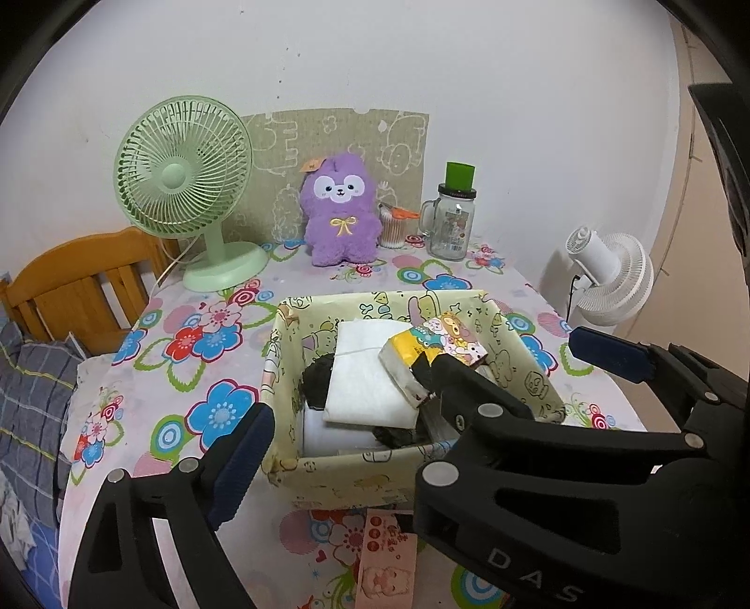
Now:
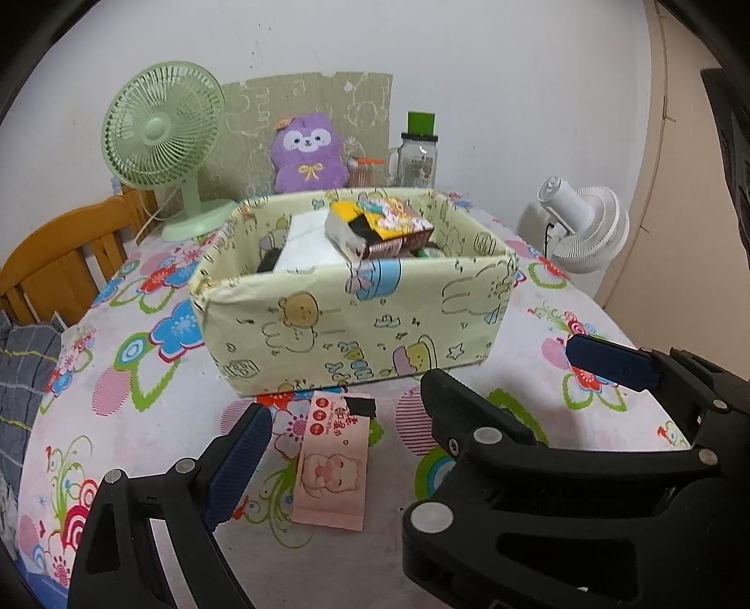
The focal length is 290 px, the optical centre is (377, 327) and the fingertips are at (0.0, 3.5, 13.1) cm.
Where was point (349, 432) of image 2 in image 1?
[400, 548]
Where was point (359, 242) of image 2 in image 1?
[421, 391]
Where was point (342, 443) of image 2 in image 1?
[395, 558]
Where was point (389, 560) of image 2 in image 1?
out of view
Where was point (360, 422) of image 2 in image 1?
[409, 539]
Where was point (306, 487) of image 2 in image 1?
[366, 592]
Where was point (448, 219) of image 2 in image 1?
[500, 339]
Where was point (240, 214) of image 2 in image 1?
[283, 321]
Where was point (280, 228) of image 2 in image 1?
[324, 330]
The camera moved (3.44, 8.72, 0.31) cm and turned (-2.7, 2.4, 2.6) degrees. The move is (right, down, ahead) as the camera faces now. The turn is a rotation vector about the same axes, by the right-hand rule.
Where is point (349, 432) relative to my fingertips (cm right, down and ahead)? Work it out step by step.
Match in image 1: (400, 548)
Lens distortion: too large to triangulate
Depth ≈ 17.0 cm
Right of the camera ≈ -1.8 cm
Down from the camera ≈ 6.5 cm
From the fingertips = (right, down, depth) - fingertips = (-1.8, 6.5, 17.0) - (0.0, 3.5, 13.1) = (-1.8, 3.0, 3.9) cm
If I closed now, would that point be between the fingertips? no
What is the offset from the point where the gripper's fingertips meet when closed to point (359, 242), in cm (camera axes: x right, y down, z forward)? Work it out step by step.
Match in image 1: (421, 391)
Lens distortion: small
Corrected for the turn = (421, 391) rotated by (2.7, -2.4, -2.6) degrees = (411, 375)
Disparity in y = 375 - 242 = 133 px
Pixels from centre = 375 - 327 = 48 px
Depth = (focal length × move down - pixels from centre × move ahead) / disparity = (290 × 8.72 - 48 × 0.31) / 133 = (2528.8 - 14.88) / 133 = 2513.92 / 133 = 18.9 cm
Right of the camera ≈ -1.3 cm
Down from the camera ≈ -5.7 cm
From the fingertips = (right, down, depth) - fingertips = (-1.3, -5.7, 18.9) - (0.0, 3.5, 13.1) = (-1.3, -9.2, 5.8) cm
If I closed now, would that point be between the fingertips? no
